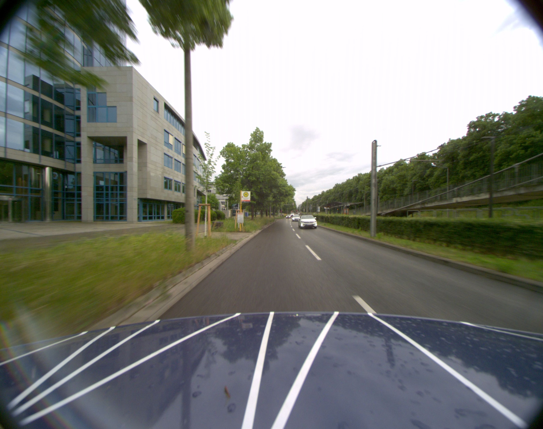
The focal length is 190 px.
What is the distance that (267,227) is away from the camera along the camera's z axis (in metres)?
24.7

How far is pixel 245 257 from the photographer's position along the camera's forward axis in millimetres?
7712

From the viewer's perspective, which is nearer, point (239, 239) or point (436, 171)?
point (239, 239)

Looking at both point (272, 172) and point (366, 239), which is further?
point (272, 172)

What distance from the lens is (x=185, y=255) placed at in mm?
5612

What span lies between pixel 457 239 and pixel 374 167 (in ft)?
17.5

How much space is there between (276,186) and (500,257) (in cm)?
2011

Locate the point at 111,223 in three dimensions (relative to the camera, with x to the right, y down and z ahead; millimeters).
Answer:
(-19378, 793, 22890)

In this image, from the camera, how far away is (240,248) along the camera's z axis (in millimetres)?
9315

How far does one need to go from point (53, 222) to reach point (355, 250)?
1238 inches

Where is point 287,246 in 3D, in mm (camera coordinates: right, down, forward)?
(793, 1623, 10427)

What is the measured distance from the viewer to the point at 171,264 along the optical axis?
4.14 m

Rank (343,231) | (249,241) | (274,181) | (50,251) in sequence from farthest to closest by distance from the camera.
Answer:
(274,181) > (343,231) > (249,241) > (50,251)

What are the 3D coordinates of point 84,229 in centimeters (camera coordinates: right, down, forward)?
(-1584, 106, 1606)

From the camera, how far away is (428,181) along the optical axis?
1979 inches

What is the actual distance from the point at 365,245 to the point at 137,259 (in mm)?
9757

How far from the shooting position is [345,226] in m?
20.2

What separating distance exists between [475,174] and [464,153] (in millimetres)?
4824

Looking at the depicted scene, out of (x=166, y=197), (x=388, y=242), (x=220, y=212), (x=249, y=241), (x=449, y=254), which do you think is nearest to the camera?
(x=449, y=254)

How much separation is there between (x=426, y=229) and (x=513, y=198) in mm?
7629

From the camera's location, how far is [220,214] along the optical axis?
39.4 meters

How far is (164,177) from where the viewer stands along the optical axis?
2845 centimetres

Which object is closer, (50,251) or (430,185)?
(50,251)
